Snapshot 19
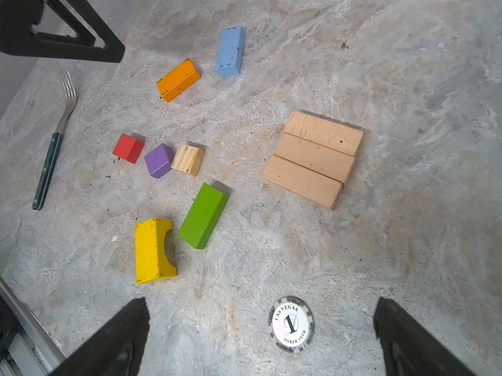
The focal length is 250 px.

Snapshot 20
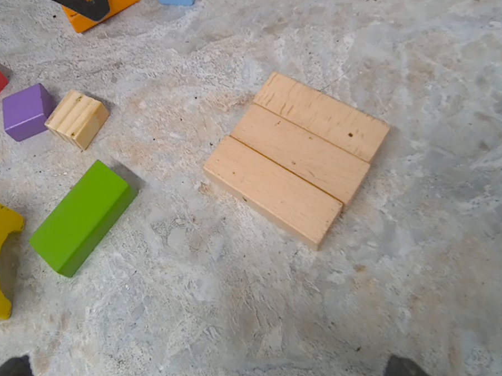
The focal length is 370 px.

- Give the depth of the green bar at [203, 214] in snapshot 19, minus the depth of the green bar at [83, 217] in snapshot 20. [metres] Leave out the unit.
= 0.046
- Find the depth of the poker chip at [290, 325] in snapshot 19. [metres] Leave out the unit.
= 0.217
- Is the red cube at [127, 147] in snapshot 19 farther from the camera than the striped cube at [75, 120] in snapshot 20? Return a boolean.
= true
